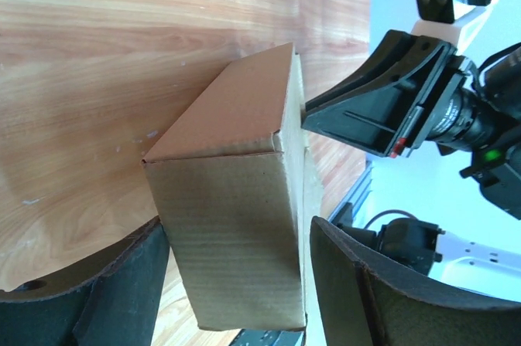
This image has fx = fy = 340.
Query: Which direction and how far sideways to align the fingertips with the cardboard near (223,164)?
Result: 0.5 centimetres left
